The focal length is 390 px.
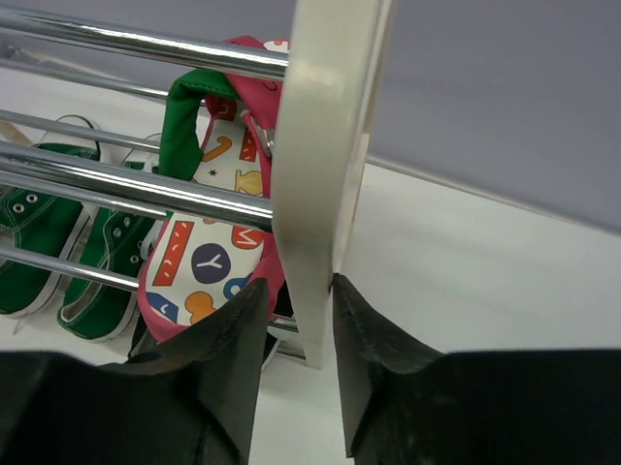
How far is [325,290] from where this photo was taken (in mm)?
131

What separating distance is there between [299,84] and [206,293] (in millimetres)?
168

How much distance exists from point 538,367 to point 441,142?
46.7 centimetres

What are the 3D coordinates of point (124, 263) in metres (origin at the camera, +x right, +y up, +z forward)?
(-0.194, -0.030, 0.395)

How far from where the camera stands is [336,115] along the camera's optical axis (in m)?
0.075

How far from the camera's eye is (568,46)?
1.005ft

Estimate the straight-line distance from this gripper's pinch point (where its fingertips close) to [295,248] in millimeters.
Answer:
51

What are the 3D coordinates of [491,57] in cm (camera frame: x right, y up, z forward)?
(16.1, 16.0, 34.2)

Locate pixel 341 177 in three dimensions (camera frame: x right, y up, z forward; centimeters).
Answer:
(0.6, 1.2, 8.1)

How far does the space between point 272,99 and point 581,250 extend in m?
0.446

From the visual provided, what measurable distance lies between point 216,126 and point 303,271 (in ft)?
0.606

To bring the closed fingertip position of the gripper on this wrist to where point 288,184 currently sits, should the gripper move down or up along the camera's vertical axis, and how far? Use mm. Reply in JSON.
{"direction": "up", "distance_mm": 30}

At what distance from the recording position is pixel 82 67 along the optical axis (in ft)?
1.997

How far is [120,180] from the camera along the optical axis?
0.120 m

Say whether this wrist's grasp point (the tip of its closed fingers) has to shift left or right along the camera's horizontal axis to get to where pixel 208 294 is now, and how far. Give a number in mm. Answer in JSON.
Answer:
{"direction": "left", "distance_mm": 54}

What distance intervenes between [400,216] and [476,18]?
0.776 feet

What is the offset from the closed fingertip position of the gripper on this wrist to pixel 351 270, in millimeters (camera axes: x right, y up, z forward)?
(53, -24, 315)

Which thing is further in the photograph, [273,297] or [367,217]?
[367,217]

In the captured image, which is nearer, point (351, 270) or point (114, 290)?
point (114, 290)

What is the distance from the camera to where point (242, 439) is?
0.093m

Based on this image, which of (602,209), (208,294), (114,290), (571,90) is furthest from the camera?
(602,209)

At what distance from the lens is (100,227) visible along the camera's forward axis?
0.412 metres

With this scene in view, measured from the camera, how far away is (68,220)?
421 millimetres

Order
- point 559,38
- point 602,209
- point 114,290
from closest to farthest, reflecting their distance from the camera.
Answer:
point 559,38 < point 114,290 < point 602,209

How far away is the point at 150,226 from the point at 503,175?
1.373ft

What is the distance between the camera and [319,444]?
38.9 cm

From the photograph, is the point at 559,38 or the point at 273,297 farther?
the point at 559,38
